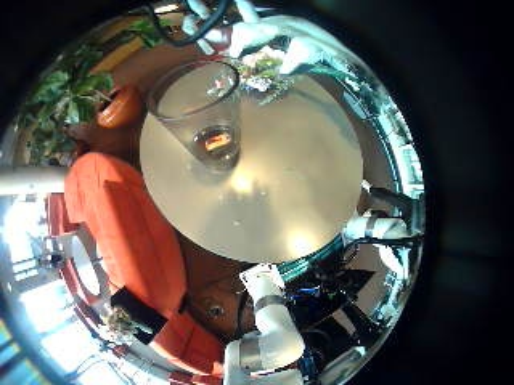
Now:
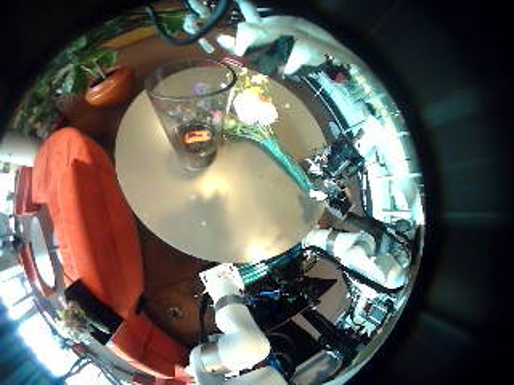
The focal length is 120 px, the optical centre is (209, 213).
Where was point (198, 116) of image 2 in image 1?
[212, 123]
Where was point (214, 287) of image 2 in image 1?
[254, 288]
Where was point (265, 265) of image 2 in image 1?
[305, 261]
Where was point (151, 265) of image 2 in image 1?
[192, 266]
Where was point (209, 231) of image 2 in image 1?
[245, 232]
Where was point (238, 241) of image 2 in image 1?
[275, 238]
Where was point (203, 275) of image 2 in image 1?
[242, 275]
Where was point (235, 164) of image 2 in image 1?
[261, 160]
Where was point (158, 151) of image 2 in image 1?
[182, 161]
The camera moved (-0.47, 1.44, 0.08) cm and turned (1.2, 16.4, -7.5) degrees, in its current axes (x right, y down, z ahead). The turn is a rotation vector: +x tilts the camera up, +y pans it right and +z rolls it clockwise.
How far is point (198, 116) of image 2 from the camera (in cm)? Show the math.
Same point in image 1: (212, 123)
Lens distortion: too large to triangulate
Depth ≈ 13.1 cm
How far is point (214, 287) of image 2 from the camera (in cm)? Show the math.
Same point in image 1: (254, 288)
Lens distortion: too large to triangulate
Depth ≈ 37.2 cm
